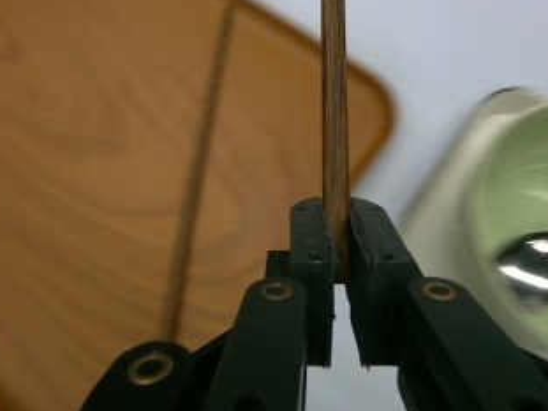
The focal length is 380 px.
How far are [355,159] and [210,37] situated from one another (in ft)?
0.43

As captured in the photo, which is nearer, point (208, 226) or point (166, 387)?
point (166, 387)

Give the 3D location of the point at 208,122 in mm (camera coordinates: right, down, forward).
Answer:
(-40, -52, 244)

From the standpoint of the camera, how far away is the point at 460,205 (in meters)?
0.23

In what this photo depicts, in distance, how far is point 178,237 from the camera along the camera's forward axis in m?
0.22

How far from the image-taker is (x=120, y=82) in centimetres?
25.5

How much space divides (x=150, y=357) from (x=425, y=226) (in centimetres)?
19.6

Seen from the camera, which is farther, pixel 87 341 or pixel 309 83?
pixel 309 83

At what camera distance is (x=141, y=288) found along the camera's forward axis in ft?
0.69

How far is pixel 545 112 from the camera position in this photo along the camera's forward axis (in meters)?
0.17

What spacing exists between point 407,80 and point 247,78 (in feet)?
0.36

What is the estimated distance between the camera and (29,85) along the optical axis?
255 millimetres

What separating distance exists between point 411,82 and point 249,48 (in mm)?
113

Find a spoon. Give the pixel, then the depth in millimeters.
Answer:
[540, 267], 205 millimeters

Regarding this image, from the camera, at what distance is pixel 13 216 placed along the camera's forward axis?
0.23 metres

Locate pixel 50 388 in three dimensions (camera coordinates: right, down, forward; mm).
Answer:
(-111, 91, 197)

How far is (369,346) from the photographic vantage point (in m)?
0.08

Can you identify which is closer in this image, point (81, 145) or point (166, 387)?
point (166, 387)
